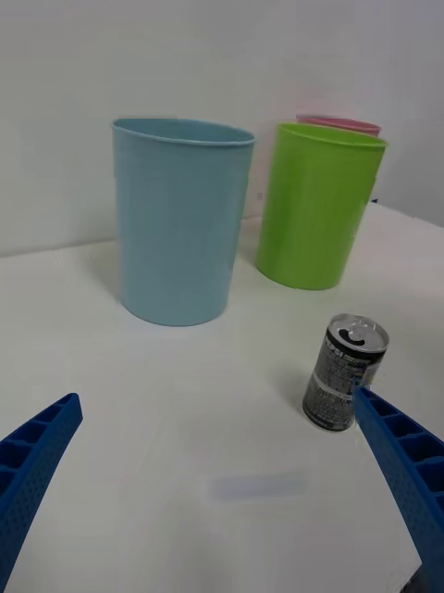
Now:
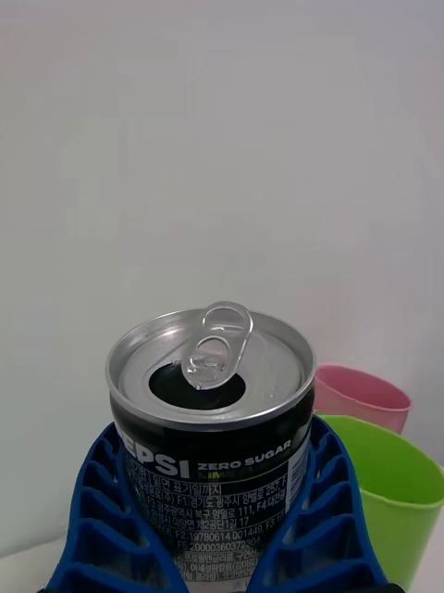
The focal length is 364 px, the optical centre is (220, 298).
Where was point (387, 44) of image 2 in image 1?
out of view
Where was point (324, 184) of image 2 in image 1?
out of view
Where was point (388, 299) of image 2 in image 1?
[374, 44]
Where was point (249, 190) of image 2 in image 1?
out of view
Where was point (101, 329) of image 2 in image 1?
[100, 45]
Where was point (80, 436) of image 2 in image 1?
[101, 154]
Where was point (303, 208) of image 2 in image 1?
out of view
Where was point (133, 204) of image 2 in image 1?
out of view
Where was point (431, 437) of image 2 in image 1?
[414, 209]
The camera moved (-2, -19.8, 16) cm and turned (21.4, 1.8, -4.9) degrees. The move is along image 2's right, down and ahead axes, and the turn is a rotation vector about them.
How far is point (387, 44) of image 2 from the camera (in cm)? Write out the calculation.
In image 1: out of view, so can't triangulate
Estimated depth ≈ 57.0 cm
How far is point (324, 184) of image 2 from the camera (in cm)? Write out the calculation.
In image 1: out of view, so can't triangulate
Estimated depth ≈ 57.7 cm
